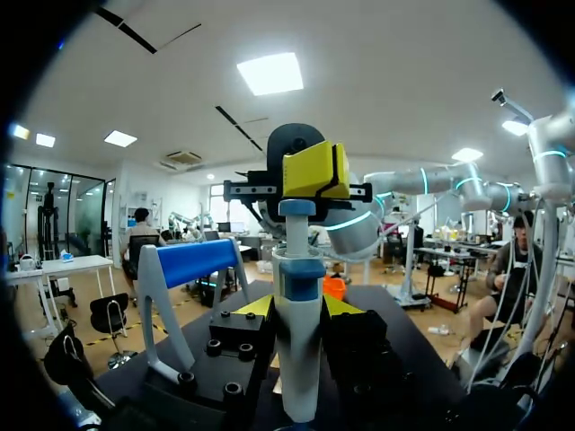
Along the viewing direction, how far away is the spot at (188, 162), in metres? Reply in plain English.
Answer:
Its depth is about 4.0 metres.
Along the viewing direction, how far away is the spot at (217, 172), in metres? Reply in plain English.
Answer:
Its depth is about 4.9 metres.
Along the viewing direction, how far away is the spot at (414, 138), in metres? Reply in plain English.
Answer:
Its depth is about 2.8 metres.
Along the viewing direction, how far away is the spot at (194, 181), in metres? Reply in plain English.
Answer:
Its depth is about 5.4 metres.
Along the viewing direction, how far away is the spot at (185, 90), in metres? Reply in plain English.
Answer:
Its depth is about 1.5 metres.
Along the viewing direction, how far away is the spot at (440, 316), in metres? Reply in plain English.
Answer:
Its depth is about 1.6 metres.
